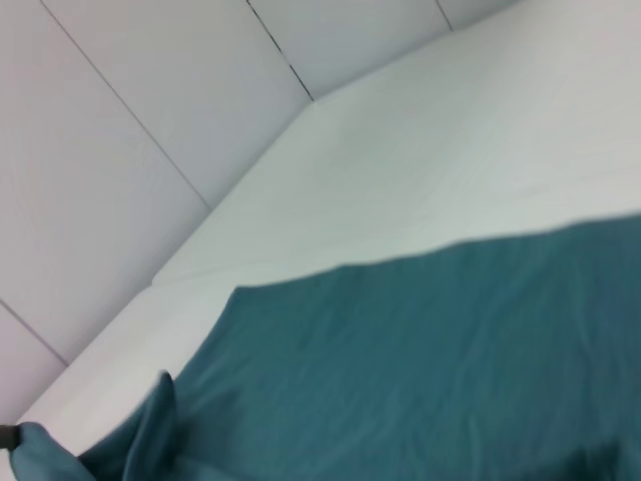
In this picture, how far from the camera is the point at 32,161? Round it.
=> Looks like 99 cm.
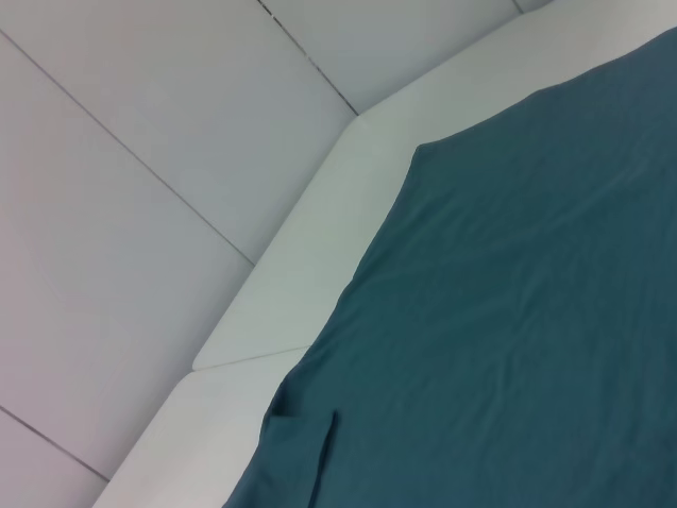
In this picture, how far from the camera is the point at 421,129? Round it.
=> Looks like 92 cm.
